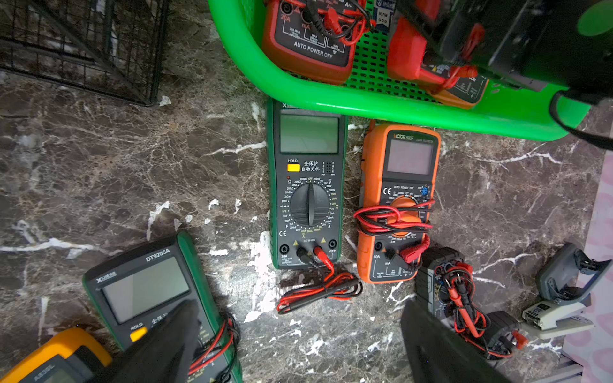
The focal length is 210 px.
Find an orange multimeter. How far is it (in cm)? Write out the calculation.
Location: (401, 150)
Endpoints: (359, 201), (430, 208)
Apparent span = sqrt((430 - 359)^2 + (208 - 201)^2) = 71 px
Actual span ≈ 8.0 cm
Distance from the camera = focal length * actual span / apparent span = 210 * 8.0 / 71 = 23.7 cm
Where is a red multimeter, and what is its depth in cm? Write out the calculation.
Location: (301, 45)
Endpoints: (262, 42), (356, 42)
Apparent span = 356 - 262 = 94 px
Actual span ≈ 8.2 cm
Distance from the camera = focal length * actual span / apparent span = 210 * 8.2 / 94 = 18.3 cm
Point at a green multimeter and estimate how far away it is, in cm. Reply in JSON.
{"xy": [141, 283], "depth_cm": 19.3}
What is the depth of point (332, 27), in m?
0.186
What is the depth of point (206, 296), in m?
0.211
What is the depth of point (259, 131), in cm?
23.0
